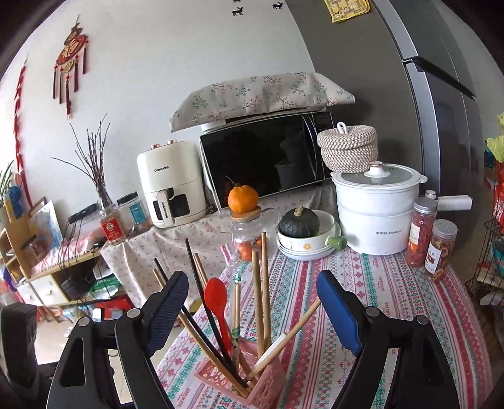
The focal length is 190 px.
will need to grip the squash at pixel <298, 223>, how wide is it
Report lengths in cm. approx. 10.0cm
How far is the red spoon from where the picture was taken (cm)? approx. 20.0cm
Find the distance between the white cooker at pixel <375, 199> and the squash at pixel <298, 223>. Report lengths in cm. approx. 18.9cm
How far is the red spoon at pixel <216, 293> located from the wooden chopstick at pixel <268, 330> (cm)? approx. 6.9cm
